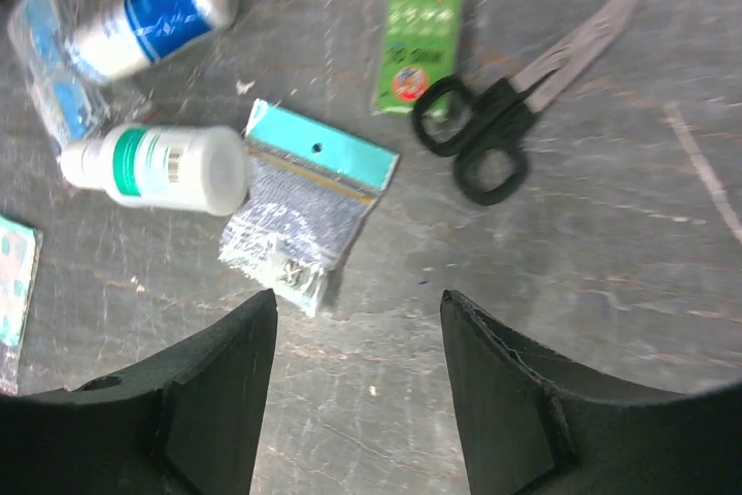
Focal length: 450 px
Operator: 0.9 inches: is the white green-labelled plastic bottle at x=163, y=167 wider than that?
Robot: yes
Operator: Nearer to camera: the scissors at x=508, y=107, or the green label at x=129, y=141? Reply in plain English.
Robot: The scissors is nearer.
